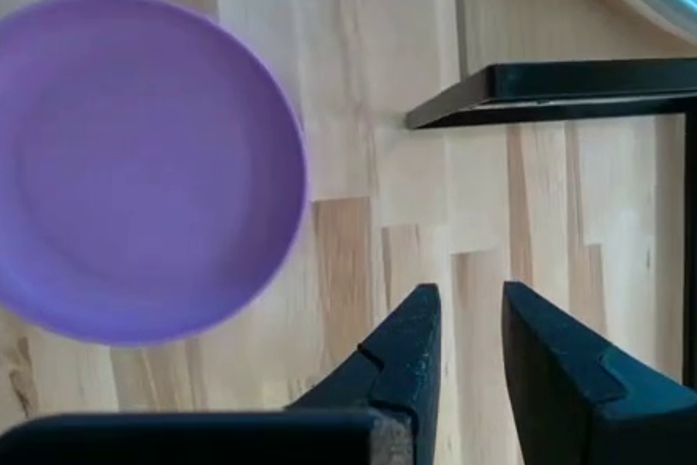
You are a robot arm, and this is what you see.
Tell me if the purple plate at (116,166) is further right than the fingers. no
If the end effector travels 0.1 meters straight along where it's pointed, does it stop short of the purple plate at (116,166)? yes
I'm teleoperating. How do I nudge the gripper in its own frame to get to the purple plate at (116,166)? 0.195 meters left; 0.022 meters down; 0.198 meters forward
